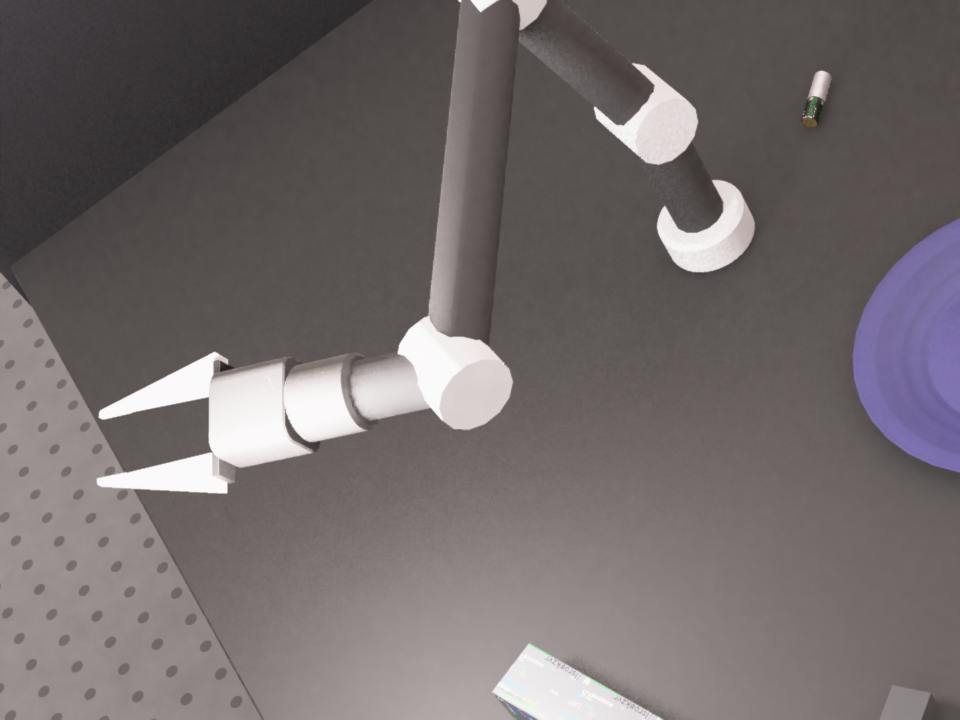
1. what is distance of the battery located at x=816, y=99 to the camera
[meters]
1.92m.
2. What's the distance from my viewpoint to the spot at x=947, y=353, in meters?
1.72m.
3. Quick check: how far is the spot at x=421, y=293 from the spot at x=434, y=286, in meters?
0.42m.
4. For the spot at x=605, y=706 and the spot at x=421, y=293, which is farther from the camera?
The spot at x=421, y=293.
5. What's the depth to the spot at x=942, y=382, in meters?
1.71m.
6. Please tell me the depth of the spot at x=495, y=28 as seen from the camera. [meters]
1.61m.
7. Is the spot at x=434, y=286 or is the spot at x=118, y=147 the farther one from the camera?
The spot at x=118, y=147.
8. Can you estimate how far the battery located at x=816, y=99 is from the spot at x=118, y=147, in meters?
0.70m.
